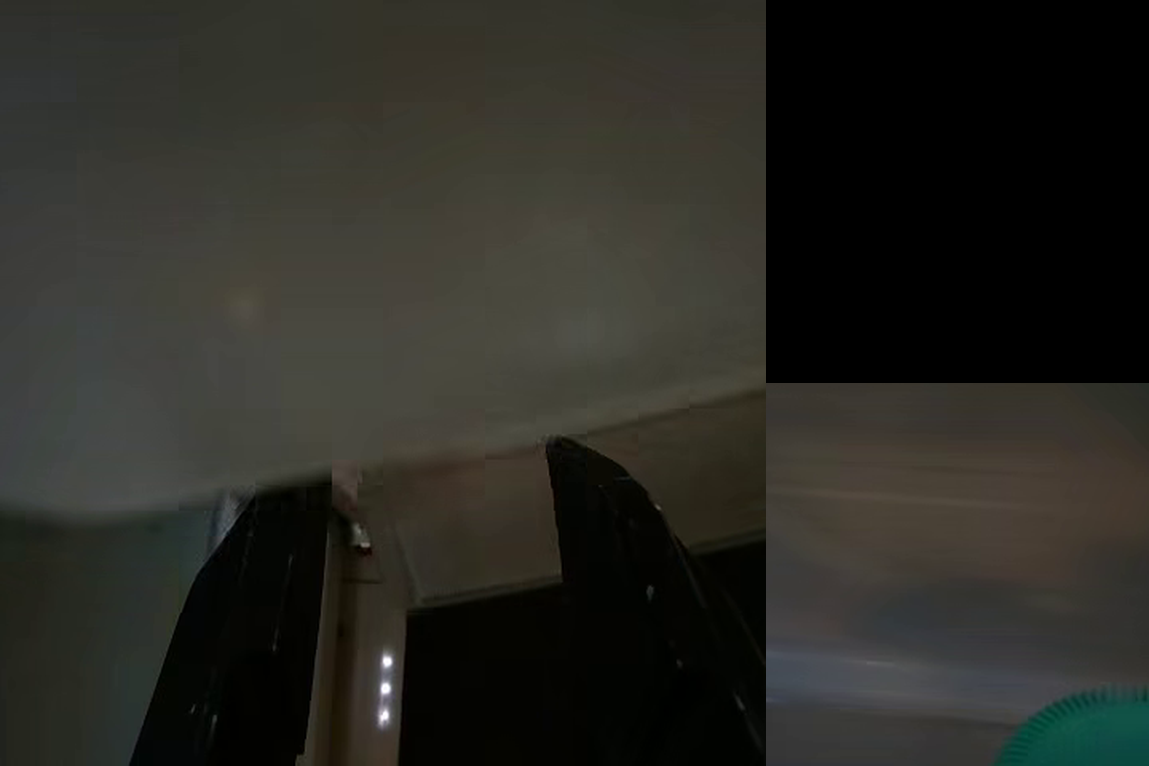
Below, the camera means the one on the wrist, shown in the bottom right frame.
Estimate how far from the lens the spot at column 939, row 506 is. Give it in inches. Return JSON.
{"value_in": 8.8}
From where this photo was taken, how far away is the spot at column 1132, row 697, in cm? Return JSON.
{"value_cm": 8.0}
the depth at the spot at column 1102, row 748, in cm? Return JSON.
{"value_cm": 7.3}
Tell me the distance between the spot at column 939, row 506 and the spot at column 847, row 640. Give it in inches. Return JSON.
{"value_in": 3.6}
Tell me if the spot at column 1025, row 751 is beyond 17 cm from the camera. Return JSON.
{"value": false}
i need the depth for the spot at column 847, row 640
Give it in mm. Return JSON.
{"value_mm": 288}
